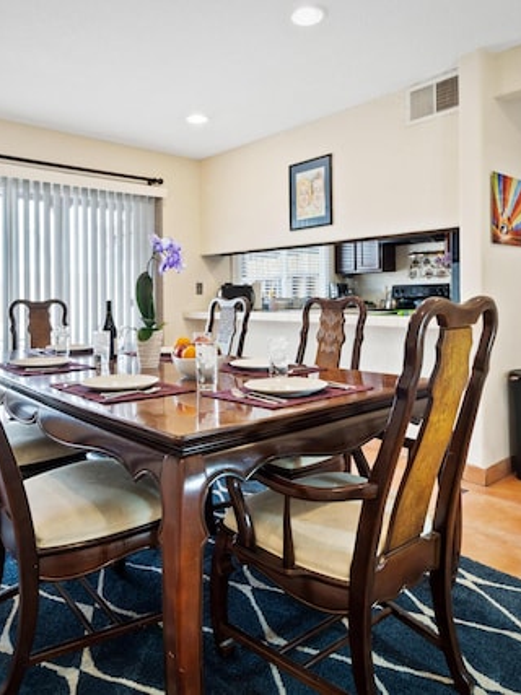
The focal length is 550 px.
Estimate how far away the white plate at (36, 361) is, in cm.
240.4
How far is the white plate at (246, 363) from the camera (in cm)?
231.8
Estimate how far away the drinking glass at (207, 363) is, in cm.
178.1
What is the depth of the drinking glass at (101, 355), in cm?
241.2
